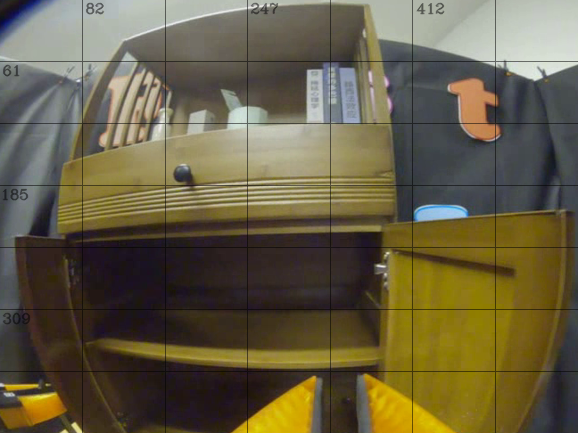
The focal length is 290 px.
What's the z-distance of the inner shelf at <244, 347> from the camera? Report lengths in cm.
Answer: About 45 cm
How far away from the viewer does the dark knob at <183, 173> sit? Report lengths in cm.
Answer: About 35 cm
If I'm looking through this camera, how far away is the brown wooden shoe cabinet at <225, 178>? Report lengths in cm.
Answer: About 36 cm
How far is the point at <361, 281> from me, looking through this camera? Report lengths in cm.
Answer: About 65 cm
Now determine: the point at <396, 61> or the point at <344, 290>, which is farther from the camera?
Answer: The point at <396, 61>
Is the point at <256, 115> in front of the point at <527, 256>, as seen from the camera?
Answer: No
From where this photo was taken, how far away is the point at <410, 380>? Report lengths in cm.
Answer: About 25 cm
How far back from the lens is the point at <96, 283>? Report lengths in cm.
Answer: About 47 cm
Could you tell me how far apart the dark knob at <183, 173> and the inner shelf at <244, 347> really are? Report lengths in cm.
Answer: About 34 cm
